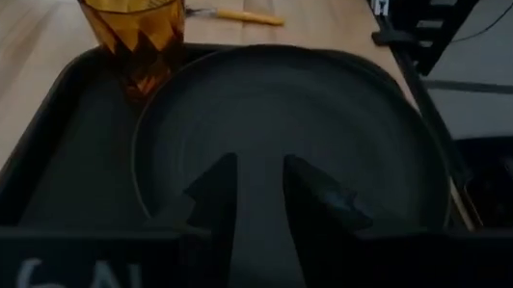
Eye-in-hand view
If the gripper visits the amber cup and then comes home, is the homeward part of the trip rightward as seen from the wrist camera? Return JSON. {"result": "yes"}
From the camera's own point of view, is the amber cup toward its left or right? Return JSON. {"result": "left"}
